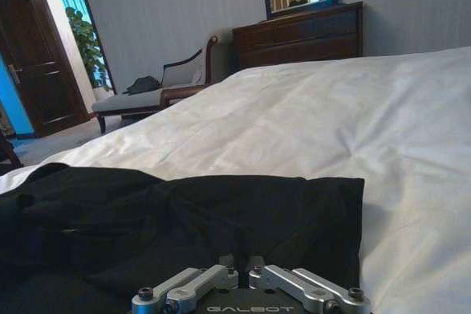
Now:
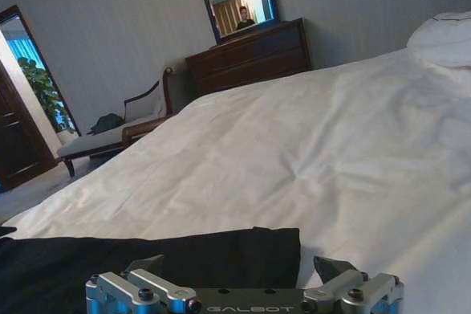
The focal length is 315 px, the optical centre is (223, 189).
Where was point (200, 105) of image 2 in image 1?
[246, 76]
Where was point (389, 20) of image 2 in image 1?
[458, 16]
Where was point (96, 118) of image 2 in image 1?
[134, 79]
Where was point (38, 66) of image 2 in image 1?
[84, 18]
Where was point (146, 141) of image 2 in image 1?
[189, 103]
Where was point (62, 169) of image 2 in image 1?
[94, 124]
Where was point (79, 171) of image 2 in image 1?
[109, 129]
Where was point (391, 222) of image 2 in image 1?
[469, 208]
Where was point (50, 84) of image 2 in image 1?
[93, 39]
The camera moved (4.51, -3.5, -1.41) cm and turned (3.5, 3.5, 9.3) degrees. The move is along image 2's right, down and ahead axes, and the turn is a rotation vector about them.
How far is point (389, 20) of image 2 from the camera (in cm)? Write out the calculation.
Same point in image 1: (458, 16)
Lens distortion: small
With the camera's turn undone = (458, 16) rotated by (-3.5, -3.5, -9.3) degrees = (396, 15)
Shift in x = 396 - 389 = 7 px, too small to triangulate
Estimated depth ≈ 286.4 cm
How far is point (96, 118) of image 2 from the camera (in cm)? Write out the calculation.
Same point in image 1: (134, 79)
Lens distortion: small
With the camera's turn undone = (134, 79) rotated by (-3.5, -3.5, -9.3) degrees = (99, 115)
Shift in x = 99 - 96 = 3 px, too small to triangulate
Estimated depth ≈ 423.5 cm
